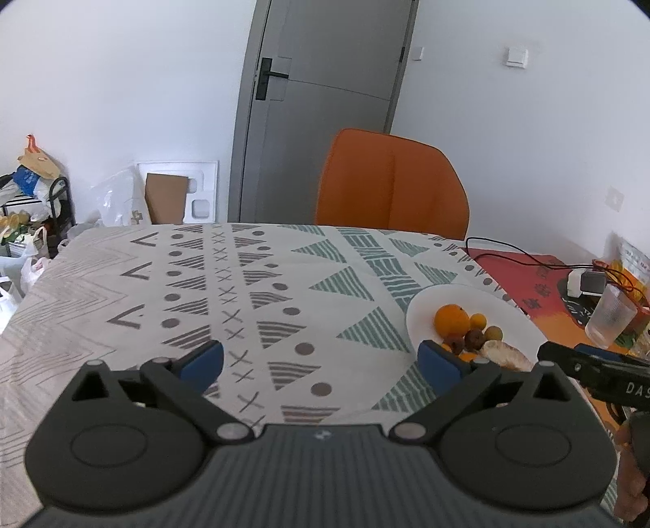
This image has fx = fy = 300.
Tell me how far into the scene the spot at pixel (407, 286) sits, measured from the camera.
Approximately 41.1 centimetres.
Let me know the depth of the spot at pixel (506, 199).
It's 94.2 centimetres away.
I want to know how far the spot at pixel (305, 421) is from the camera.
I'd say 22.1 centimetres.
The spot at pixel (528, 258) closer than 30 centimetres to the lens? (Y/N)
N
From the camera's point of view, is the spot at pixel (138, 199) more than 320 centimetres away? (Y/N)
N
